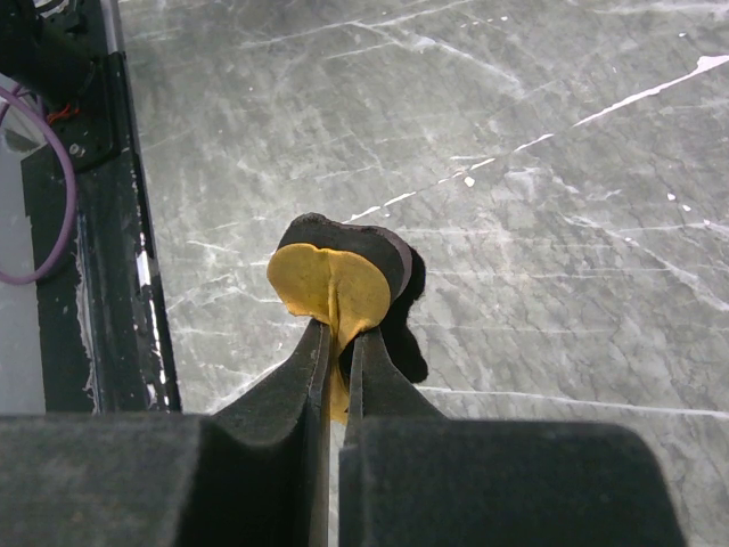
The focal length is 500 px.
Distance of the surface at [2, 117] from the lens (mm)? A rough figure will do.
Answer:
506
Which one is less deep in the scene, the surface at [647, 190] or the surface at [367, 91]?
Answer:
surface at [647, 190]
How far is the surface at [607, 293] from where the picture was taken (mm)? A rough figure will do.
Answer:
294
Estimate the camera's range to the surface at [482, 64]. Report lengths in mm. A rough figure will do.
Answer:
354
